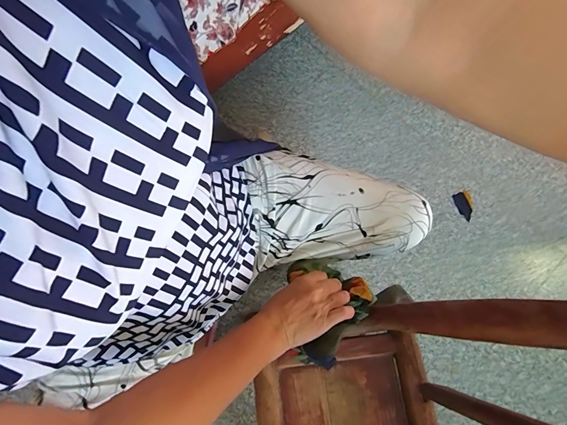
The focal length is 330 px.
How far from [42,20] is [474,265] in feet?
3.011

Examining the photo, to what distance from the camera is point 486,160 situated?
3.042 feet

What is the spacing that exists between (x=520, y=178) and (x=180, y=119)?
101.4 centimetres

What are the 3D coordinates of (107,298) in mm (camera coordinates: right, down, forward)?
(-102, 50, 193)

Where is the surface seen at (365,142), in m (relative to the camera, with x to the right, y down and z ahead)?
(0.227, -0.194, 0.927)

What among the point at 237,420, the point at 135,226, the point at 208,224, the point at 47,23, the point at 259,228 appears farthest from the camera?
the point at 237,420

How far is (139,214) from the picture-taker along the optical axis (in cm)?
20.3

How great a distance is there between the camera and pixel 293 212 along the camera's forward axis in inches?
17.65

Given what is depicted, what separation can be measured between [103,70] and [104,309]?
0.429ft

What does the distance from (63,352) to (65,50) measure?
153 millimetres

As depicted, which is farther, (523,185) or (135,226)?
(523,185)

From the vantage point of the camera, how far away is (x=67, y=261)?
0.557ft

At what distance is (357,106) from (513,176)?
1.547ft

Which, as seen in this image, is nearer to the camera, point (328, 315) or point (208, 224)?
point (208, 224)

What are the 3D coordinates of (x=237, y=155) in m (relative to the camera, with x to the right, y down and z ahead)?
(-0.056, -0.069, 0.405)

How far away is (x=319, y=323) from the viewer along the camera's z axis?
0.408 metres

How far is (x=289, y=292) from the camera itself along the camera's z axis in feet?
1.393

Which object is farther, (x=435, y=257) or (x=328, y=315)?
(x=435, y=257)

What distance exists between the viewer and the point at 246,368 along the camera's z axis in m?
0.352

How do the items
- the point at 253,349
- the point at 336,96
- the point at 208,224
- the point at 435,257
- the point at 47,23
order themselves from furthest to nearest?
the point at 336,96 > the point at 435,257 > the point at 253,349 > the point at 208,224 > the point at 47,23

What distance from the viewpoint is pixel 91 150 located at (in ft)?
0.551

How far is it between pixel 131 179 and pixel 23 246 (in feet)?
0.206

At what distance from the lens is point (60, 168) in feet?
0.486
